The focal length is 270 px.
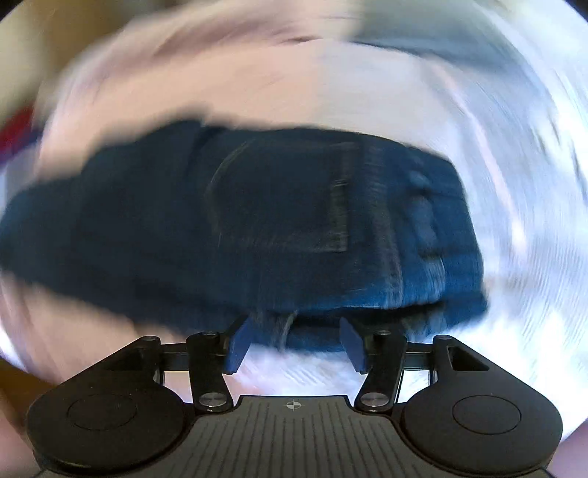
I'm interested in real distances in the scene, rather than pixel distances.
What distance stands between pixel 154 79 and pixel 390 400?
713mm

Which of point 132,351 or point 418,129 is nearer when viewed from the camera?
point 132,351

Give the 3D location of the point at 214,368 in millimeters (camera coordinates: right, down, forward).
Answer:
(-23, 33, 72)

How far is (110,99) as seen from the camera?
0.472 metres

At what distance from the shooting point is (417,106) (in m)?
0.349

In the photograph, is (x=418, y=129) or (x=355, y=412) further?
(x=418, y=129)

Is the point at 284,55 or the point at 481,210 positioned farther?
the point at 284,55

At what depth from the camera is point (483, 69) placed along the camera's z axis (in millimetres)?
420

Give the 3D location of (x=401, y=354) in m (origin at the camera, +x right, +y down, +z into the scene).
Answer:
(0.034, 0.031, 0.079)

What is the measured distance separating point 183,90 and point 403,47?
1.660 ft

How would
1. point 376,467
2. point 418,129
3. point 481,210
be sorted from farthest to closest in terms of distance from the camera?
point 418,129
point 481,210
point 376,467

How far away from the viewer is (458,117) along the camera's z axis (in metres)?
0.331

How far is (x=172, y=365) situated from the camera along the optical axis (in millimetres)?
78

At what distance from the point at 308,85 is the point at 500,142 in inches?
13.00

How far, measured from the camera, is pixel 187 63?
0.501 m

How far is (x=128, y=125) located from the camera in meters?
0.405

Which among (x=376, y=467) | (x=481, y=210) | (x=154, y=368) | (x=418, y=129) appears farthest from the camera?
(x=418, y=129)

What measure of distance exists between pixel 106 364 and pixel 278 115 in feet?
1.276

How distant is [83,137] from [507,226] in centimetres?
74.6

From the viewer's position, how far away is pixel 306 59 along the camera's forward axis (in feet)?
1.486

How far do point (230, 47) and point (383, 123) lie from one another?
18.56 inches

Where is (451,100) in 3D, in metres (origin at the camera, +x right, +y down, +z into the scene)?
(0.263, -0.263, 0.355)

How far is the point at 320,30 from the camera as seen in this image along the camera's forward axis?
505mm
